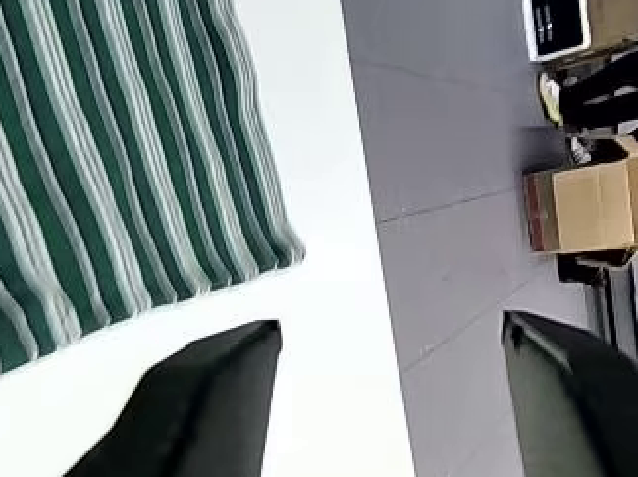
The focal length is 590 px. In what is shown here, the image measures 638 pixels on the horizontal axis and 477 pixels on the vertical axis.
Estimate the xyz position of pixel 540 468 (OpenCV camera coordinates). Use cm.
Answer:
(2.9, 3.1, 7.5)

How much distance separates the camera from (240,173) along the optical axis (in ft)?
1.139

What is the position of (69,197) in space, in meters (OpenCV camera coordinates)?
(-0.102, -0.017, 0.269)

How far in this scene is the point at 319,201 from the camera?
0.433m

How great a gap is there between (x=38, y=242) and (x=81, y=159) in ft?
0.133

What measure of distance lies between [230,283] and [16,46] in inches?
5.82

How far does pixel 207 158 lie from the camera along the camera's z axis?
0.330 m

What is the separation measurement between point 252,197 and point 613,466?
308 mm

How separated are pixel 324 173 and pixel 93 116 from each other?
18.9 centimetres

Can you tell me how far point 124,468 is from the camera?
0.065 meters

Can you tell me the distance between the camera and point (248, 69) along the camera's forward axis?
0.360 metres

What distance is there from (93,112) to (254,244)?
0.361 feet

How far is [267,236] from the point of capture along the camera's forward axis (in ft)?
1.185

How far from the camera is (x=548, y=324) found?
8.2 centimetres

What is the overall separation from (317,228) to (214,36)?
0.472 feet

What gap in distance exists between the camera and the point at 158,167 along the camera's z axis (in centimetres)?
30.5

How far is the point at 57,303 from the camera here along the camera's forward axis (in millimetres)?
260

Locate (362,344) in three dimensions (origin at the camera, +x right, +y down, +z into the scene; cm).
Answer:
(3.4, 8.3, 46.0)
